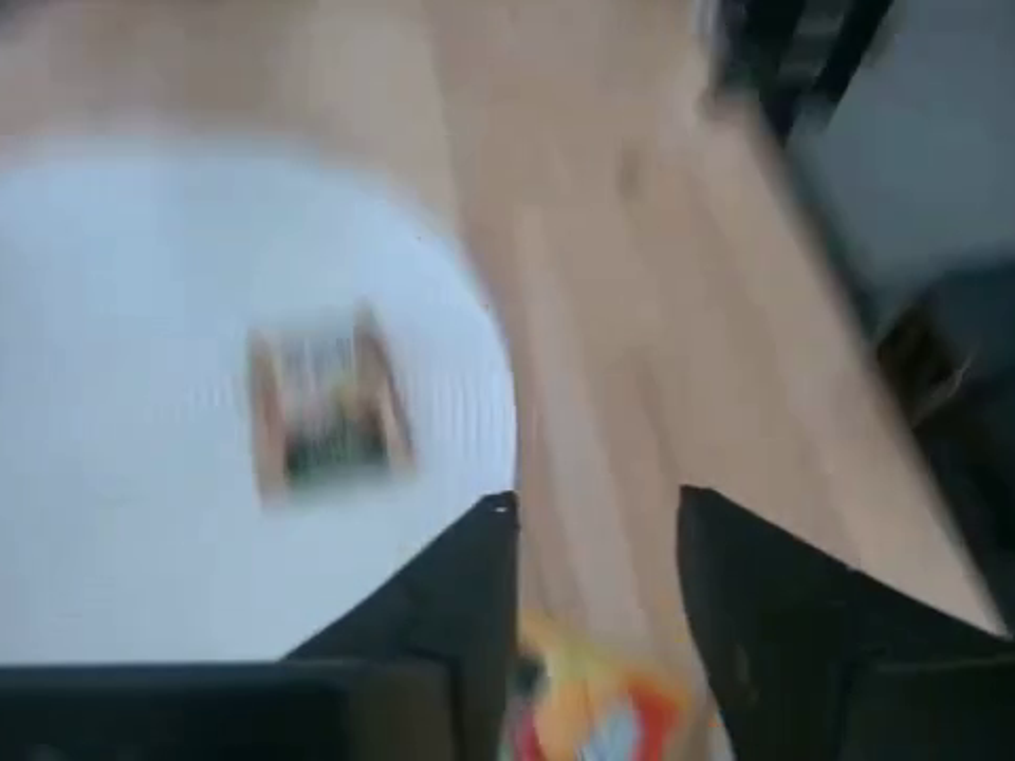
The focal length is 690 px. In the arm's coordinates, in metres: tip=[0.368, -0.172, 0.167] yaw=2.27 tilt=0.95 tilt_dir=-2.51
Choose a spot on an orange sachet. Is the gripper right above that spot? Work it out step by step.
Orange sachet: at (584, 709)
Where the gripper would land: (517, 698)
Offset right in the picture ≈ 0.024 m
Offset up in the picture ≈ -0.004 m
Picture right, in the arm's axes = (cos(yaw), sin(yaw)) = (cos(2.27), sin(2.27)) = (-0.644, 0.765)
Picture up, in the arm's axes = (-sin(yaw), cos(yaw)) = (-0.765, -0.644)
Move = offset right · picture right + offset up · picture up = 0.024 · (-0.644, 0.765) + (-0.004) · (-0.765, -0.644) = (-0.012, 0.021) m
Goal = tip + move = (0.368, -0.172) + (-0.012, 0.021) = (0.356, -0.151) m
Distance to move = √((-0.012)² + 0.021²) = 0.024 m
Lined up (within 0.02 m)? 0.024 ≥ 0.02, so no
